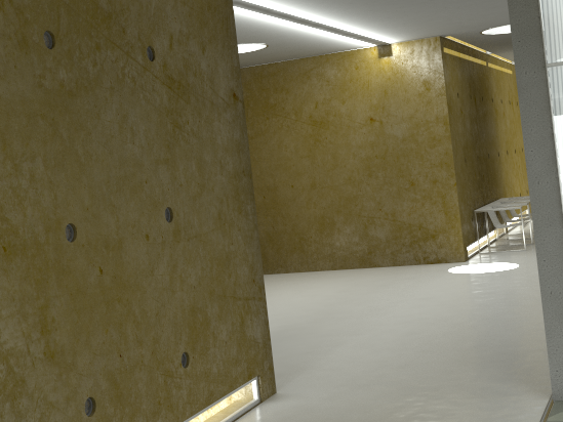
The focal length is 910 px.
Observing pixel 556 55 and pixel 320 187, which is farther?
pixel 320 187

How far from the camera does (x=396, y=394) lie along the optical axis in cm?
640

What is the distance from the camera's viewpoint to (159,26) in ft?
18.7

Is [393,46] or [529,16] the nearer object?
[529,16]

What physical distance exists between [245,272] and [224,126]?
1.06 m

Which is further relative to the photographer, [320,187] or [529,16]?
[320,187]

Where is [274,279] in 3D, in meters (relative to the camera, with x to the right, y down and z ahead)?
(-0.11, 1.02, 13.75)

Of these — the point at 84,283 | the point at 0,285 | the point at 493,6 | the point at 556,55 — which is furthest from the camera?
the point at 493,6

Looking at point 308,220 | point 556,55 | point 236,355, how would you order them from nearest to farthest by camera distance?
point 556,55 → point 236,355 → point 308,220

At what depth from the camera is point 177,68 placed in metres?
5.86

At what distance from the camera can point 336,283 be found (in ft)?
41.0

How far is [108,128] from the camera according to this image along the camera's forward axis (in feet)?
16.7

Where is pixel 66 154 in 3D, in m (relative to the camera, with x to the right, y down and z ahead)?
(-1.11, -0.30, 4.71)

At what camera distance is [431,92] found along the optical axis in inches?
517

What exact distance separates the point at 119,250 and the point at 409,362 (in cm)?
312

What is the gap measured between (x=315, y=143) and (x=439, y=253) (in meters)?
2.51

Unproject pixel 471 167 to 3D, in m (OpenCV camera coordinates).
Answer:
(2.97, -0.68, 14.21)

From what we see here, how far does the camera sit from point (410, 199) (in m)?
13.4

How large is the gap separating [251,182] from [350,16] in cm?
428

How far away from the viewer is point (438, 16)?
36.6ft

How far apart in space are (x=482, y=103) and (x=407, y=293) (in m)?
5.85

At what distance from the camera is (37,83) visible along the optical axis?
14.9ft

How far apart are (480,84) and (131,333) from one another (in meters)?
11.7
